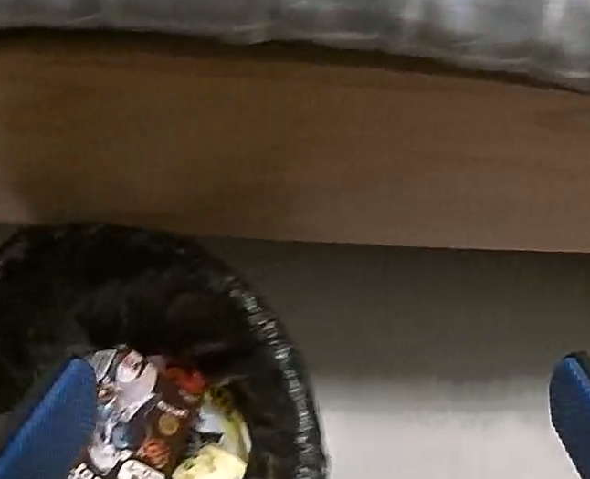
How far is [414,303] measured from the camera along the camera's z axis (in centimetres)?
61.4

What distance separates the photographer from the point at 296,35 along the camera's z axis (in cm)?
17.7

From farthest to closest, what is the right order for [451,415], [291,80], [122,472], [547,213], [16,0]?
1. [451,415]
2. [122,472]
3. [547,213]
4. [291,80]
5. [16,0]

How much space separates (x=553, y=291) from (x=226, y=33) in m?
0.574

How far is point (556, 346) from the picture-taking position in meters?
0.597

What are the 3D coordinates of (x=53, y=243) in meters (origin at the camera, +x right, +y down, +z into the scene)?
(-0.159, 0.004, 0.347)

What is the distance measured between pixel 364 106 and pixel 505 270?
1.533 feet

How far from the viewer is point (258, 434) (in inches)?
14.78

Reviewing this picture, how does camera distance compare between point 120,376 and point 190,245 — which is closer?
point 190,245

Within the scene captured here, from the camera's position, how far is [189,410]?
1.547 ft

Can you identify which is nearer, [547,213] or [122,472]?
[547,213]

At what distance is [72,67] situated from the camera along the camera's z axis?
0.705ft

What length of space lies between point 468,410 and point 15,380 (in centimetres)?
44.4

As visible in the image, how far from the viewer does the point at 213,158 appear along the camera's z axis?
0.910 ft

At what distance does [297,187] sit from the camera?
0.302m

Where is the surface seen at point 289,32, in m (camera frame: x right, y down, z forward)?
(-0.002, -0.067, 0.175)

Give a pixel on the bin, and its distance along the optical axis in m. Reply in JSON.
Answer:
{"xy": [289, 386], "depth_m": 0.322}

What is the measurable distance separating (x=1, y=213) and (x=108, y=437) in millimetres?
191
